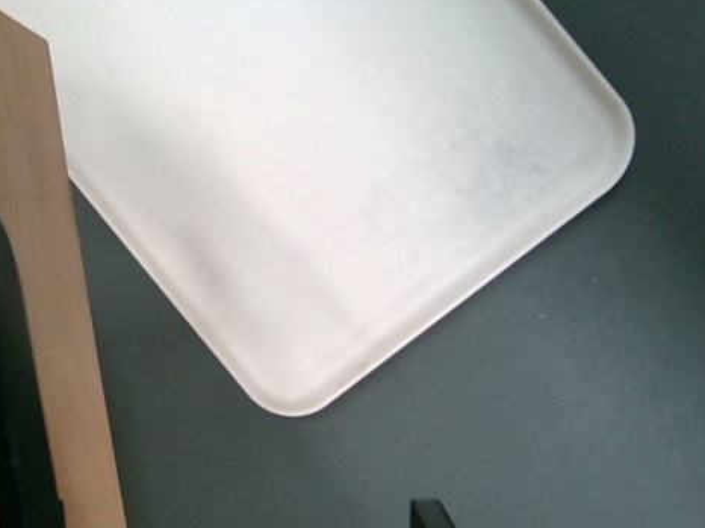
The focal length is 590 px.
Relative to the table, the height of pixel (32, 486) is 270 mm.
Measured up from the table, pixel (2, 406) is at 273 mm.
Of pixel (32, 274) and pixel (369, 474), pixel (369, 474) is lower.
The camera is 364 mm above the table.
